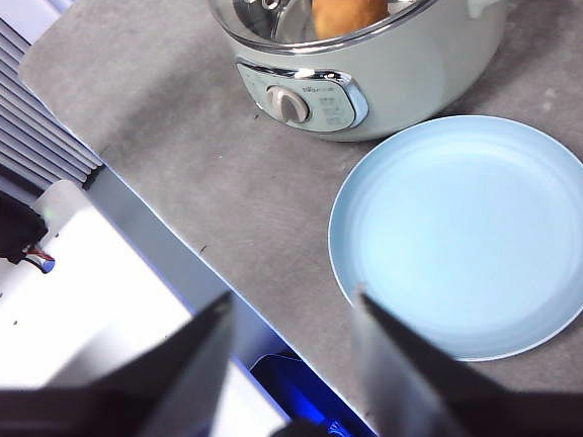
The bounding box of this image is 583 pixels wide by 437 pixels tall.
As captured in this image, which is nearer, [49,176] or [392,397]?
[392,397]

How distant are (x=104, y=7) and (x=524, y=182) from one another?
0.678 metres

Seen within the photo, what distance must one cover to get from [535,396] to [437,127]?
359 mm

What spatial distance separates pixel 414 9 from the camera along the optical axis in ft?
1.002

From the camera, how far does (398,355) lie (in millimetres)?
92

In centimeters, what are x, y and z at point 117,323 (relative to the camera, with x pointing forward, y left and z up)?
(45.8, 17.2, -10.4)

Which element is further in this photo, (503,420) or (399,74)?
(399,74)

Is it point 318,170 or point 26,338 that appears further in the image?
point 26,338

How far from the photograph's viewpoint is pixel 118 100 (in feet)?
2.009

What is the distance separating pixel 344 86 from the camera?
342mm

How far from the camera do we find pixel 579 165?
33.3cm

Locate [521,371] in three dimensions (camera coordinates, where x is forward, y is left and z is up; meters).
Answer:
(0.313, -0.157, -0.105)

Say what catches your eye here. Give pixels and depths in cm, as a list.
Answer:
- plate (469,231): 36.3 cm

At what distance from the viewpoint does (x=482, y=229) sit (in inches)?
14.17

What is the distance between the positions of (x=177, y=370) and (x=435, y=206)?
331 mm

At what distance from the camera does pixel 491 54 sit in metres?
0.385

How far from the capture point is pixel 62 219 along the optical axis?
1.802 ft

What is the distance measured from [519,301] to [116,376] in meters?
0.316
